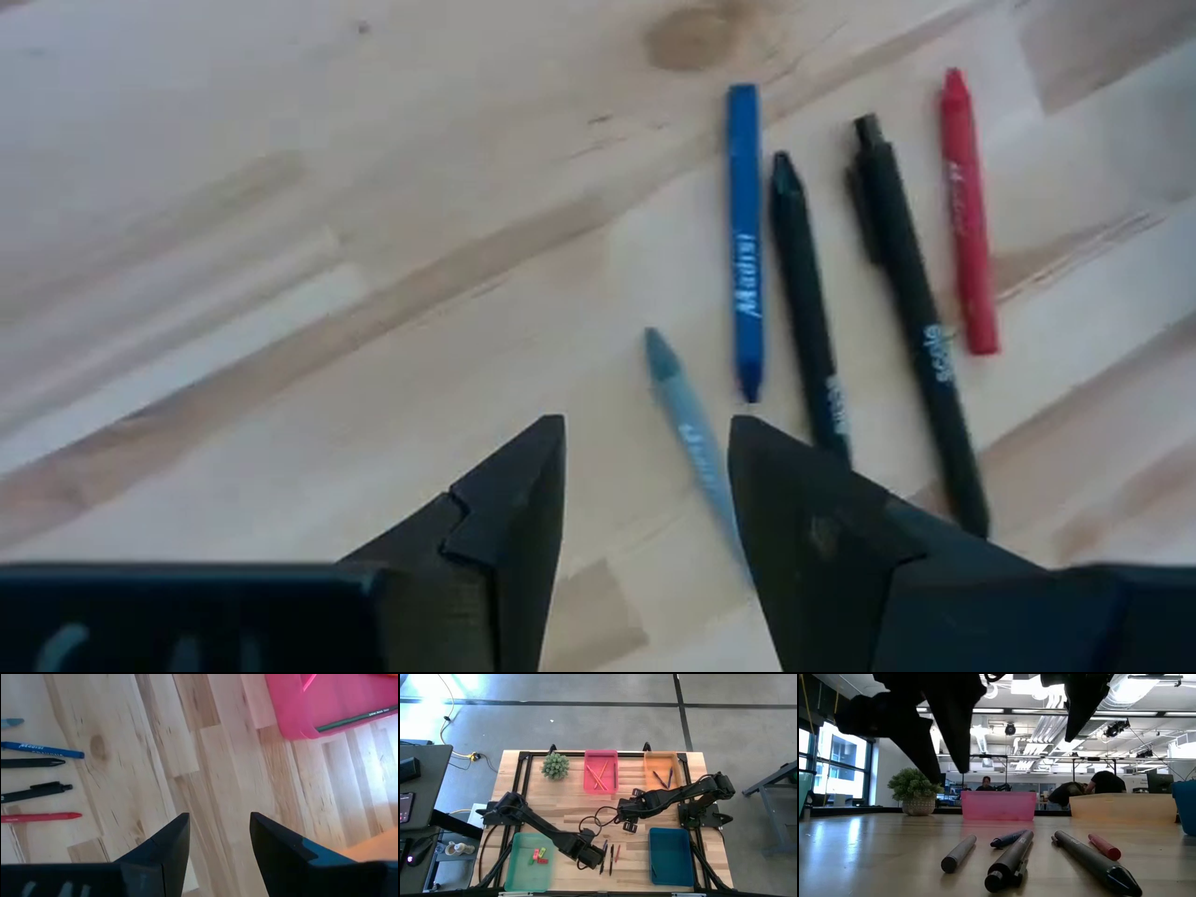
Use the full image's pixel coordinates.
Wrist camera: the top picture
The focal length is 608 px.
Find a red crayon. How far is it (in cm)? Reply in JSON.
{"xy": [967, 211], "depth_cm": 18.8}
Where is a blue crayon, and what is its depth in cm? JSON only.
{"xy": [745, 238], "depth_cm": 17.2}
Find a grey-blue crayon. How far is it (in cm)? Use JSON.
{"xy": [687, 428], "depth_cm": 17.7}
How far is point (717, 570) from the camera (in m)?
0.184
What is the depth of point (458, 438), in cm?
16.3
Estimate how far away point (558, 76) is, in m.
0.159
